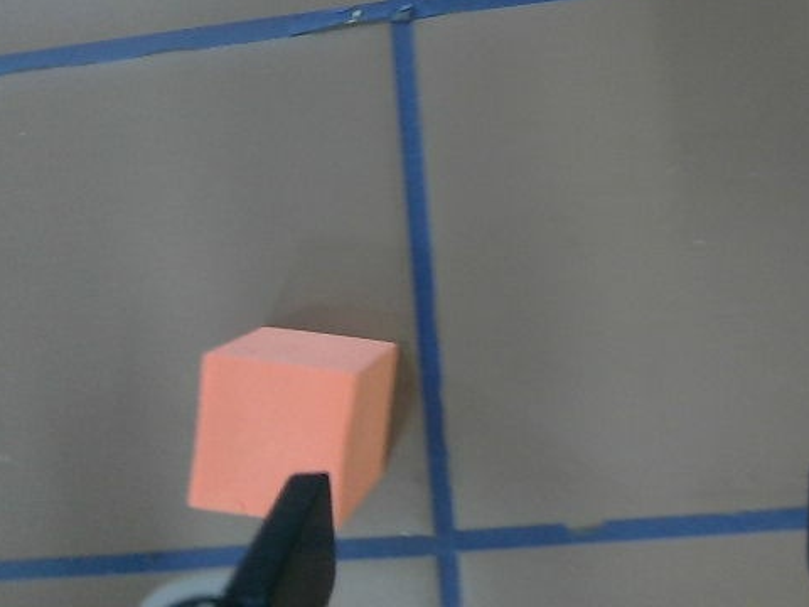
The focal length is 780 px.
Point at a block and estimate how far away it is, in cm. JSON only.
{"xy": [292, 403], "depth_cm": 29.2}
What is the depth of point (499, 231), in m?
0.34
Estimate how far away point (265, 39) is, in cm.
34.9
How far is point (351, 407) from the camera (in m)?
0.29
